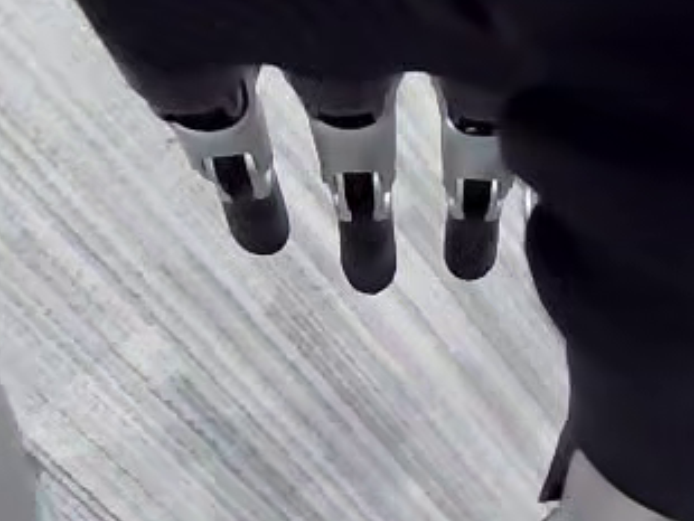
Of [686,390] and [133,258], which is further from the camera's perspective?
[133,258]

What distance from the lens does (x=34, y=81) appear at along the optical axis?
60.9cm

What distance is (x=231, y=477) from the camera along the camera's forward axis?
0.614 m

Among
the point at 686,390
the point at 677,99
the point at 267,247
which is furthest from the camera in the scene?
the point at 267,247

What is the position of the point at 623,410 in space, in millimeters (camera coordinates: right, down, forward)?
(40, 22, 93)

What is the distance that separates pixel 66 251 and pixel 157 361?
0.111 meters

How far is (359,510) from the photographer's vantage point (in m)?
0.652

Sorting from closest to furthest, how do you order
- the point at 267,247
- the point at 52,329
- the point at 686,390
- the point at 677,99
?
the point at 677,99 → the point at 686,390 → the point at 267,247 → the point at 52,329

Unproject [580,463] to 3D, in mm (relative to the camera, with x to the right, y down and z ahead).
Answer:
(44, 38, 120)

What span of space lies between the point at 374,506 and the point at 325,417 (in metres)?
0.105

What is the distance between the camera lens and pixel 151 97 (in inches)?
4.54

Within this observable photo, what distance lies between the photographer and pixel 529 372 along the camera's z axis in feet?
2.470

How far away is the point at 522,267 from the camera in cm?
77.1

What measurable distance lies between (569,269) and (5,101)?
0.601 metres

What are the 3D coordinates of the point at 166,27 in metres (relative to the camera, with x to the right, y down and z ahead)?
(-0.021, -0.027, 0.091)

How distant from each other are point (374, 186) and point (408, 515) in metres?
0.566

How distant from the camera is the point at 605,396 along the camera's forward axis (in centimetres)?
9.4

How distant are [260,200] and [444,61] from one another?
0.099 meters

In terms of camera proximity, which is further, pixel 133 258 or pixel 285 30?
pixel 133 258

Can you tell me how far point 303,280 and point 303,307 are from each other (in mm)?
26

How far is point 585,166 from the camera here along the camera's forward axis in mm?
69

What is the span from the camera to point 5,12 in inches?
24.06

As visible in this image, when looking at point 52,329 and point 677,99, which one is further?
point 52,329
